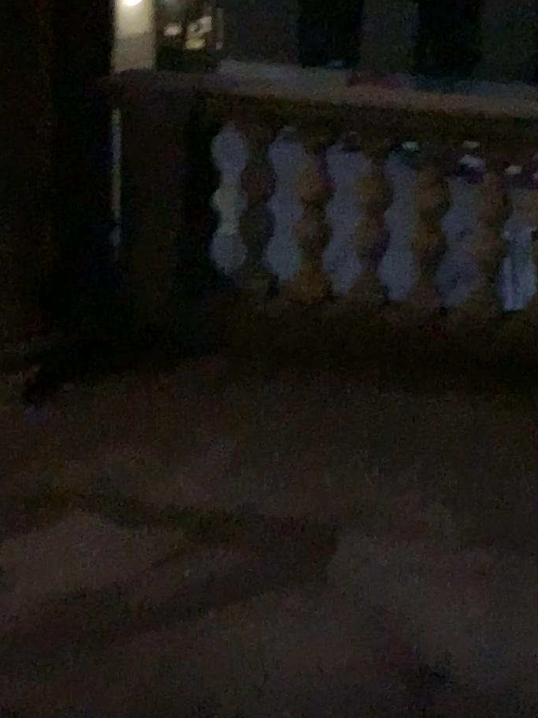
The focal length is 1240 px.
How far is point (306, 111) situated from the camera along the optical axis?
14.7 feet

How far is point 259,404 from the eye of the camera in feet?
13.9

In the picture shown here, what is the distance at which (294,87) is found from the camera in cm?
446

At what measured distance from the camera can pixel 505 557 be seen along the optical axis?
10.8ft

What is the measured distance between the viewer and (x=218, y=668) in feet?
9.20

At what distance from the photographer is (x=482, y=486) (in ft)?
12.1

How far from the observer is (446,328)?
465 cm

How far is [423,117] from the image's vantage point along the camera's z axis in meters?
4.37

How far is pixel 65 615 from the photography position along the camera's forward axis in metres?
2.99

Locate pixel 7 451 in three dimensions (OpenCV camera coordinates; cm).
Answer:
(-78, 28, 380)

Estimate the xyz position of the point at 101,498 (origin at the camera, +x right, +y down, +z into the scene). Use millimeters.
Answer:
(-468, 389, 3544)
